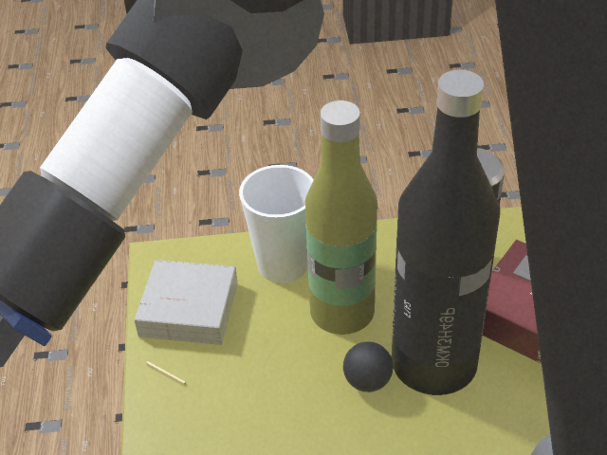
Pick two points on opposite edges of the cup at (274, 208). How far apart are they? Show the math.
Physical size ≈ 11.1 cm
Endpoints: (270, 280), (277, 165)
Apparent size = √((277 - 270)² + (280 - 165)²) = 115 px
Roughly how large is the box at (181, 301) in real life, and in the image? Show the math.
Physical size ≈ 8.1 cm
Endpoints: (142, 297), (231, 306)
Apparent size = √((231 - 142)² + (306 - 297)²) = 89 px
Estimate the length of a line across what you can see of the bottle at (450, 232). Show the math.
Physical size ≈ 7.5 cm
Endpoints: (397, 225), (496, 239)
Apparent size = √((496 - 397)² + (239 - 225)²) = 100 px
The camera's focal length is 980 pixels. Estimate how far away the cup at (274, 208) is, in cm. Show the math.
Distance from the camera = focal length · physical size / apparent size = 980 · 11.1 / 115 = 94.6 cm
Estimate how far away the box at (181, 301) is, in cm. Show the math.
Distance from the camera = focal length · physical size / apparent size = 980 · 8.1 / 89 = 89.2 cm
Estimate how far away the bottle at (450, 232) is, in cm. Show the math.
Distance from the camera = focal length · physical size / apparent size = 980 · 7.5 / 100 = 73.5 cm
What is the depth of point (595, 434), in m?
0.507
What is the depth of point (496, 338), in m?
0.876
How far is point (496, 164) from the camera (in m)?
0.847
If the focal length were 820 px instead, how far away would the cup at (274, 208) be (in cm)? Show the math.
Distance from the camera = focal length · physical size / apparent size = 820 · 11.1 / 115 = 79.1 cm
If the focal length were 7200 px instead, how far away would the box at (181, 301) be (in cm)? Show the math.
Distance from the camera = focal length · physical size / apparent size = 7200 · 8.1 / 89 = 655.3 cm
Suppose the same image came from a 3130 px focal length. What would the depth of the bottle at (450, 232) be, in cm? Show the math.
Distance from the camera = focal length · physical size / apparent size = 3130 · 7.5 / 100 = 234.8 cm
